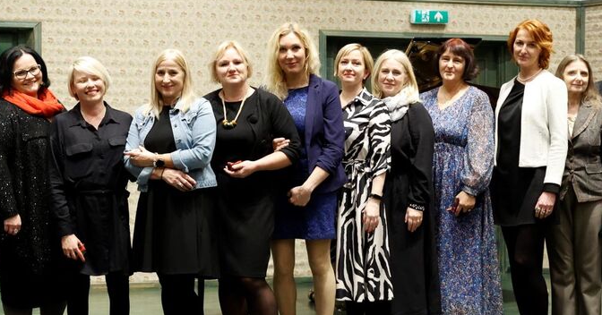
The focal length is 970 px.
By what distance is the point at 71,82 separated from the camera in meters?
4.17

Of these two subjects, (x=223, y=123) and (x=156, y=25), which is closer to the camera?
(x=223, y=123)

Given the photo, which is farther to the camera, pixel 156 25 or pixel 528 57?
pixel 156 25

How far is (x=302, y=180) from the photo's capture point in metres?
4.29

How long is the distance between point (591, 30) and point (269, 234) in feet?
15.5

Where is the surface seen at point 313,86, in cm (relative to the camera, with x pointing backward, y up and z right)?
(-431, 32, 6)

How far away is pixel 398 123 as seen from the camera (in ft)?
14.6

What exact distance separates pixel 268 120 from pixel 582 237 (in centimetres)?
167

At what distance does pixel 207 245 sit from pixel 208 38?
332cm

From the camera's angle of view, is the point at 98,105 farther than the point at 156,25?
No

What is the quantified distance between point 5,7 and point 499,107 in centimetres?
371

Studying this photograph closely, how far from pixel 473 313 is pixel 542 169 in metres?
0.75

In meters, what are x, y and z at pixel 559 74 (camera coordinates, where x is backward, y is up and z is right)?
(-4.80, 0.41, 1.27)

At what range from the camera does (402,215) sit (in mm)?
4487

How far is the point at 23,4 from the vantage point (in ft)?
22.0

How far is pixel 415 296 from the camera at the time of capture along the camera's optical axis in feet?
14.7

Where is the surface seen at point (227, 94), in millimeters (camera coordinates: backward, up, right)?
(-4187, 275, -318)

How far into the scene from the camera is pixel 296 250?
732 cm

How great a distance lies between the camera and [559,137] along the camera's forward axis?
4500 mm

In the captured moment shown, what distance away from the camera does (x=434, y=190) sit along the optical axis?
4645 millimetres

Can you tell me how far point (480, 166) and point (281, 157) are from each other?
100cm
